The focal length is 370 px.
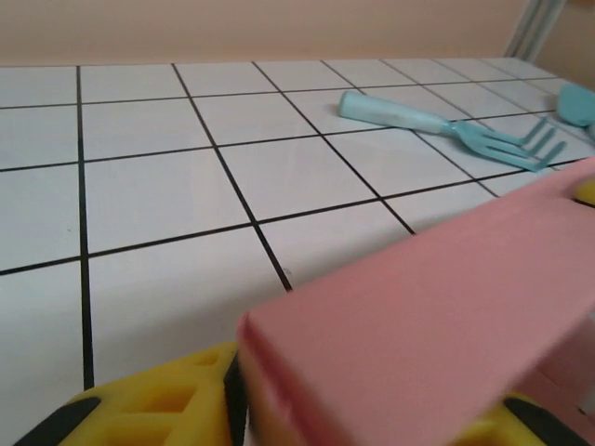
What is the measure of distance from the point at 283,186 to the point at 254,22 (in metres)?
0.312

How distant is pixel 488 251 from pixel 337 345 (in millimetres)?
46

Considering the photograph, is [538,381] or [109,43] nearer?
[538,381]

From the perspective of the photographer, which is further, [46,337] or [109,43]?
[109,43]

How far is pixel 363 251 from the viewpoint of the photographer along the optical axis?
0.232 m

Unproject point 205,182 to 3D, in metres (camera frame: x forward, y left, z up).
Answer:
(0.267, 0.065, 0.031)

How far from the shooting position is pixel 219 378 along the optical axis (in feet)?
0.230

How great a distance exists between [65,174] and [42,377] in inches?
6.04

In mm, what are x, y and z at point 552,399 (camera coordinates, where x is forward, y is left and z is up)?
(167, -118, -80)

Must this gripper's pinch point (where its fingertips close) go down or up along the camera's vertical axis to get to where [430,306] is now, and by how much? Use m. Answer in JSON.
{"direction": "up", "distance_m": 0.019}

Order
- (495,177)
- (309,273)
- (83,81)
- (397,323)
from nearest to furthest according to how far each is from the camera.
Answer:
(397,323)
(309,273)
(495,177)
(83,81)

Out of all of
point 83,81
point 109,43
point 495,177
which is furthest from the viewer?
point 109,43

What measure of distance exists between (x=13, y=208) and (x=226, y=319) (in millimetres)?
155

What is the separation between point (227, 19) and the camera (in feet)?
1.510

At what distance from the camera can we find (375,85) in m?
0.458

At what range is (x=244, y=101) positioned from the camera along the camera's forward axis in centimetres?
37.7

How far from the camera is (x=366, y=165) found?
310 mm

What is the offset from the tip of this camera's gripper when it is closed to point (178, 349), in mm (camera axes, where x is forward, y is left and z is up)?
(74, 55, -23)

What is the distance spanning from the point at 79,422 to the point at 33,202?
22.3 centimetres

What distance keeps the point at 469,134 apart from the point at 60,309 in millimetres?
366

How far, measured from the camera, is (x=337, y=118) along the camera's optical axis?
1.223 feet

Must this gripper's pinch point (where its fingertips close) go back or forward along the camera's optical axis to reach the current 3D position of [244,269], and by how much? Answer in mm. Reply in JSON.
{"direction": "forward", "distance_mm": 115}

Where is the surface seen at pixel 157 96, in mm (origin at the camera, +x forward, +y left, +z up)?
(365, 138, 129)

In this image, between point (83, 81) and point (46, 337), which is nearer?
point (46, 337)

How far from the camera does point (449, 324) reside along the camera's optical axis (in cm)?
6.6

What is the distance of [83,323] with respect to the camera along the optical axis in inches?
6.78

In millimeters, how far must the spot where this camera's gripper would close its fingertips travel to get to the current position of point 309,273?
120
